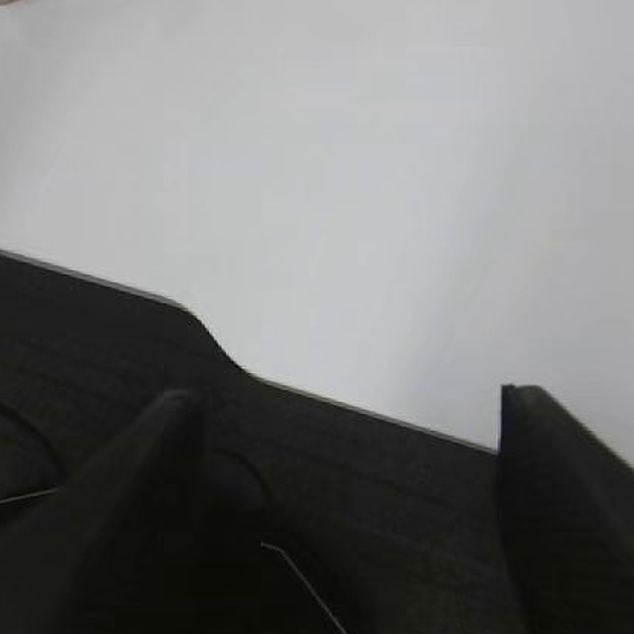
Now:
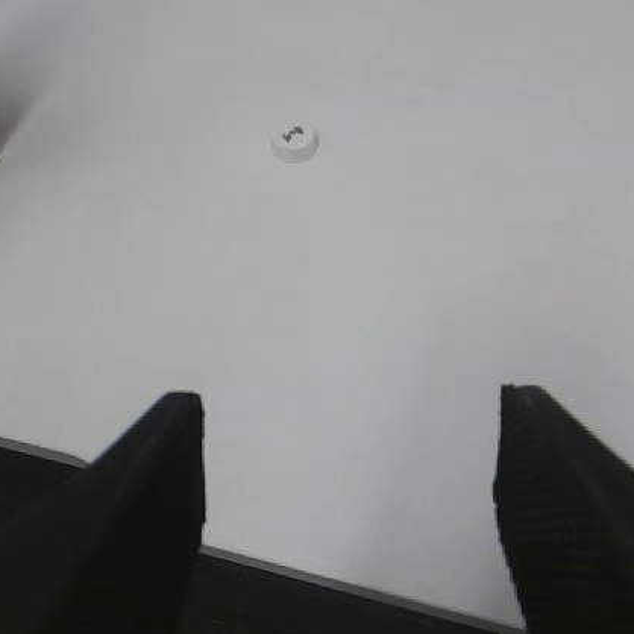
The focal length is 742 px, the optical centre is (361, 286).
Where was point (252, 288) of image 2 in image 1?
[336, 126]
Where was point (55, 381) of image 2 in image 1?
[144, 223]
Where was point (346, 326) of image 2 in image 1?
[435, 171]
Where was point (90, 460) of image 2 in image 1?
[185, 304]
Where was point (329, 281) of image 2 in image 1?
[418, 118]
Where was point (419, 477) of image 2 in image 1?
[505, 334]
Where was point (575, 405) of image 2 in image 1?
out of view
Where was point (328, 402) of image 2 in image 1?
[415, 254]
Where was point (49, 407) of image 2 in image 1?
[141, 249]
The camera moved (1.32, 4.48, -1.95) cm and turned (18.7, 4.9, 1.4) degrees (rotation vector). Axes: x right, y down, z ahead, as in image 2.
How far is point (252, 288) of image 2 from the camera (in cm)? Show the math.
Same point in image 1: (336, 126)
Lens distortion: small
Without the rotation = (336, 126) rotated by (-18.7, -4.9, -1.4) degrees = (272, 372)
Shift in y = 372 - 288 = 84 px
Pixels from centre = 372 - 286 = 86 px
Depth = (focal length · move down - pixels from centre · move ahead) / shift = (742 · 4.48 - 86 · (-1.95)) / 84 = (3324.16 - (-167.7)) / 84 = 3491.86 / 84 = 41.6 cm
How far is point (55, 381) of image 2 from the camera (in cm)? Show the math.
Same point in image 1: (144, 223)
Lens distortion: small
Without the rotation = (144, 223) rotated by (-18.7, -4.9, -1.4) degrees = (67, 477)
Shift in y = 477 - 381 = 96 px
Pixels from centre = 477 - 286 = 191 px
Depth = (focal length · move down - pixels from centre · move ahead) / shift = (742 · 4.48 - 191 · (-1.95)) / 96 = (3324.16 - (-372.45)) / 96 = 3696.61 / 96 = 38.5 cm
